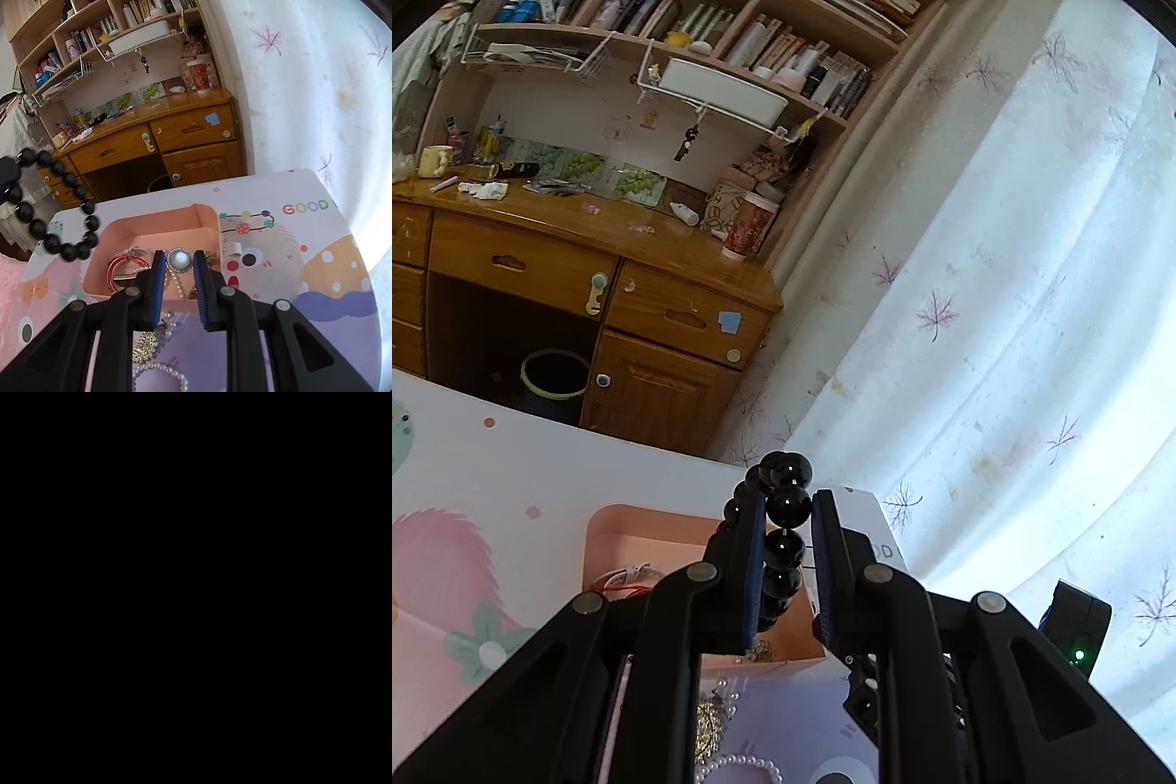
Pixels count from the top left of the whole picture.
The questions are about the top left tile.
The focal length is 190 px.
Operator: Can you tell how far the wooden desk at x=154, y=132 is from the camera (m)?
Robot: 0.721 meters, roughly.
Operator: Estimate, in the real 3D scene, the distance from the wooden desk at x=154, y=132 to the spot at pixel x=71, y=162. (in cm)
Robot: Around 51.7 centimeters.
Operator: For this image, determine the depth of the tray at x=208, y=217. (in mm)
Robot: 249 millimeters or so.
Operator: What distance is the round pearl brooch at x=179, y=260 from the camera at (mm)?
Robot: The depth is 119 millimeters.
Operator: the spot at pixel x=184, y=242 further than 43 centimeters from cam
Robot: no
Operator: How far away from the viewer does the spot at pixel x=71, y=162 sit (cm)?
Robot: Roughly 82.4 centimeters from the viewpoint.
